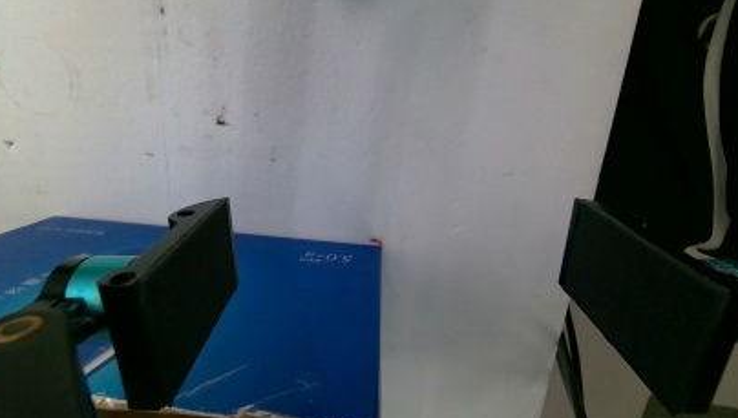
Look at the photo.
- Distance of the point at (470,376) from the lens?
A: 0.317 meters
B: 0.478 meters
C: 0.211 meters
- A
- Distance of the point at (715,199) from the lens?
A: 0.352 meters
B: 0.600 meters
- A
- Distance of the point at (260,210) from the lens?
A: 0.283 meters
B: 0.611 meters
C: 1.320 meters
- A
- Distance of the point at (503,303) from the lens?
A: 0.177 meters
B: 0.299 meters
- B
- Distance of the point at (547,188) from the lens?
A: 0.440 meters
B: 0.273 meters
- B
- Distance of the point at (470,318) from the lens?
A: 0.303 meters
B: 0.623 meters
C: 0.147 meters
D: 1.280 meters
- A
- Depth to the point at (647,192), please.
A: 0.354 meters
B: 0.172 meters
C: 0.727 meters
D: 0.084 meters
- A
